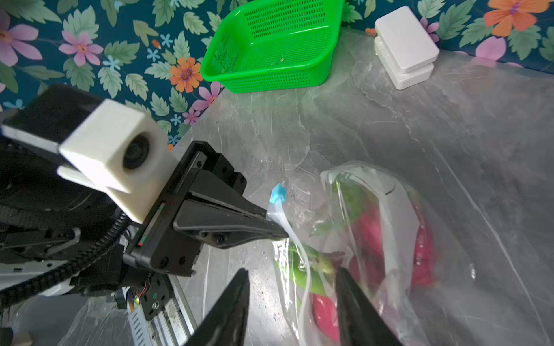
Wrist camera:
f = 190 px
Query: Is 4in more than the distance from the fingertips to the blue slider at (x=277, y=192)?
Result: yep
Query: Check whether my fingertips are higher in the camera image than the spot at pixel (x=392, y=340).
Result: yep
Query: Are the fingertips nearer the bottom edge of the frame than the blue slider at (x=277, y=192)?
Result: yep
